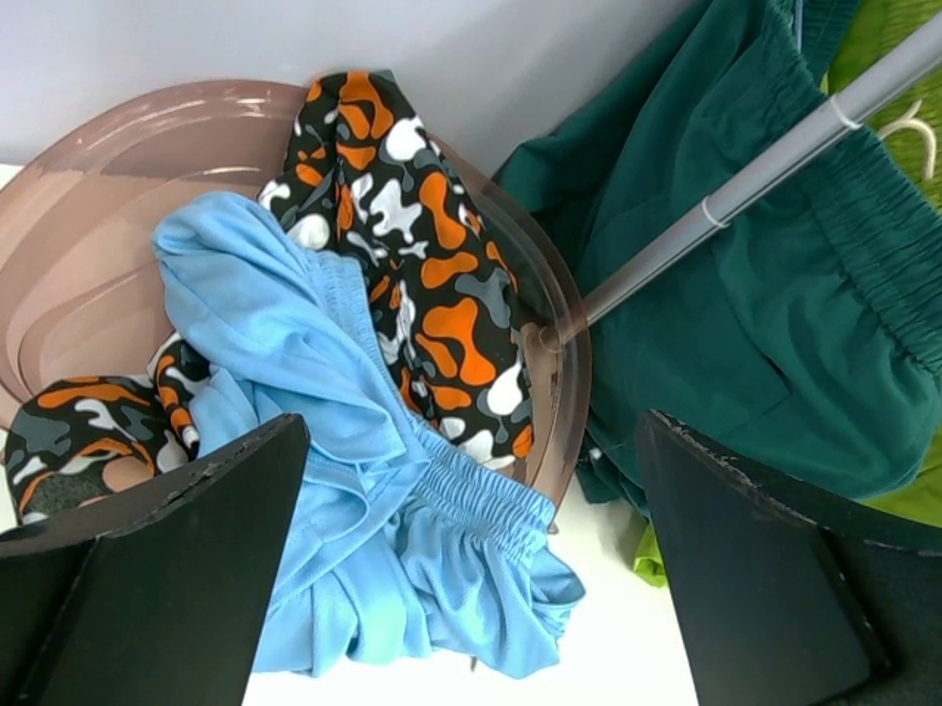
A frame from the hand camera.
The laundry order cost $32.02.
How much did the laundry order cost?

The laundry order cost $32.02.

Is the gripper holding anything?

No, the gap between its two dark jaws looks empty.

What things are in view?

Light blue, patterned, dark green and lime green fabric items, a translucent brown bowl, a grey metal pole, dark gripper jaws

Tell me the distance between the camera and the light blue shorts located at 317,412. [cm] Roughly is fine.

39

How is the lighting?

The scene is brightly lit, and the white surface at the bottom looks washed out.

